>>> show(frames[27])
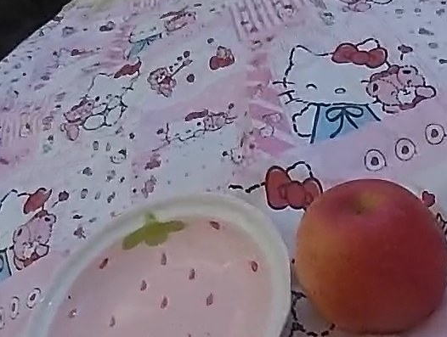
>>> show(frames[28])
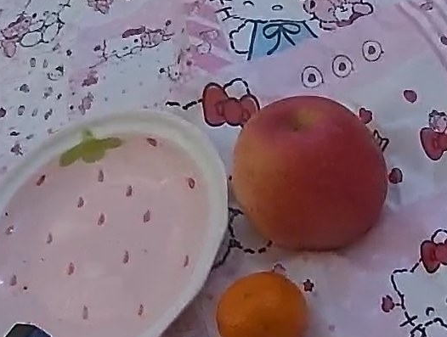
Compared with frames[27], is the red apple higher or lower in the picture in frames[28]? Higher
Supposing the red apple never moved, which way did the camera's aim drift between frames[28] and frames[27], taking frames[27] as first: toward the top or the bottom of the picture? The bottom
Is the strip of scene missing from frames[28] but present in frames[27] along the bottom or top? Top
